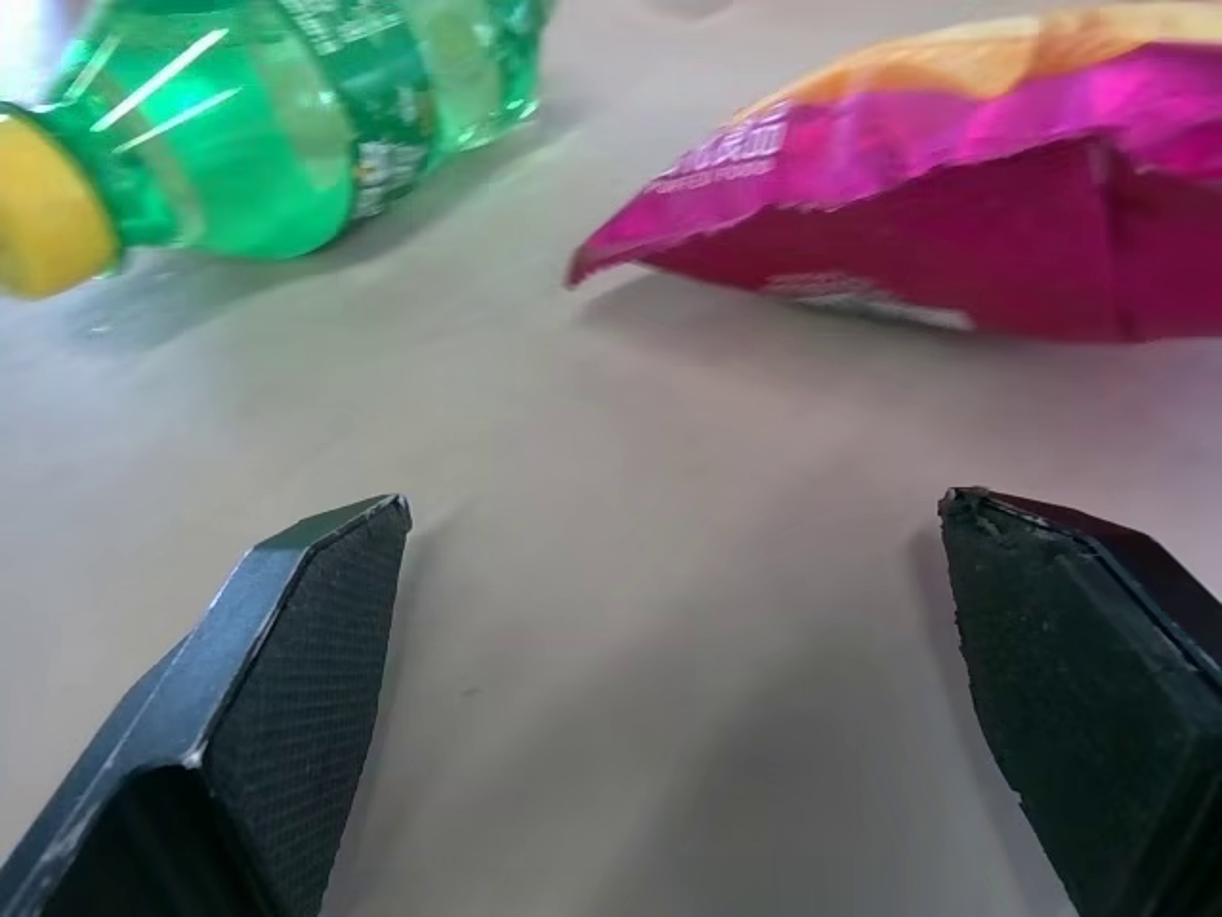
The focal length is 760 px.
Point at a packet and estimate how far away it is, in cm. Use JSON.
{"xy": [1007, 176], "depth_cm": 9.6}
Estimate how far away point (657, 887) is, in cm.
7.9
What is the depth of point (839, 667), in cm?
9.5
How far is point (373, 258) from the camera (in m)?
0.173
